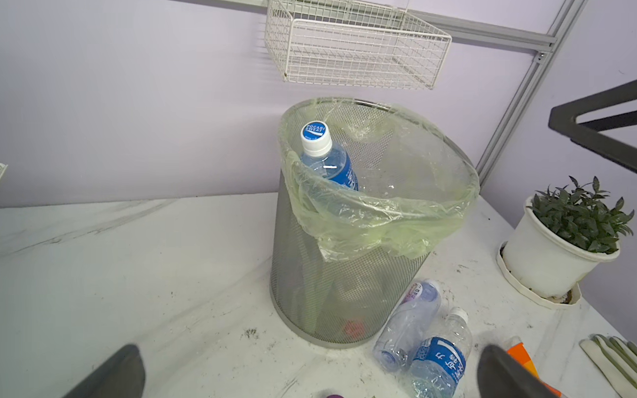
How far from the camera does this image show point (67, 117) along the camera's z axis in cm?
55.0

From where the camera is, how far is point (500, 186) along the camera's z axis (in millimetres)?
965

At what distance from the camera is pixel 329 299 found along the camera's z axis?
1.454 feet

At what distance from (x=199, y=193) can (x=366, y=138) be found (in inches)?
15.79

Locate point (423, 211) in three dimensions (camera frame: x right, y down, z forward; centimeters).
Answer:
(10.2, 1.0, 32.6)

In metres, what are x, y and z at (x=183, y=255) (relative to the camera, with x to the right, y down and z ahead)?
(-0.239, 0.092, 0.589)

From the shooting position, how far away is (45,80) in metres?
0.505

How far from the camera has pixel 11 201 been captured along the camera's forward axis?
605 millimetres

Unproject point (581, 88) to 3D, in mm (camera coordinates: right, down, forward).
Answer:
(603, -238, 751)

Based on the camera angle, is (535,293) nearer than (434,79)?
No

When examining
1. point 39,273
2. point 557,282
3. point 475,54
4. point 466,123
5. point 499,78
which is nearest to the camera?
point 39,273

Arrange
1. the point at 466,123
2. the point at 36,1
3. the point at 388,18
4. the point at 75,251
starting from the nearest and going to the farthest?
the point at 36,1 → the point at 75,251 → the point at 388,18 → the point at 466,123

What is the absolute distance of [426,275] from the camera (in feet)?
2.217

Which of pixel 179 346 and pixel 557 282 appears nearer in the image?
pixel 179 346

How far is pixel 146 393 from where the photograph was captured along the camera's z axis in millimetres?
427

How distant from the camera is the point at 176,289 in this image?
0.538 metres

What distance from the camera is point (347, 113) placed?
20.61 inches

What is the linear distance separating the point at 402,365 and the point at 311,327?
0.136 m

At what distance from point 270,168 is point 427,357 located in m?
0.467

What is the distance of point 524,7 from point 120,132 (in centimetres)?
87.0

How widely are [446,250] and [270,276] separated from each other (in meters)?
0.400

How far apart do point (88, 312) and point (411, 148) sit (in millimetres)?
523

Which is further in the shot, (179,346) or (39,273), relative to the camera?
(39,273)
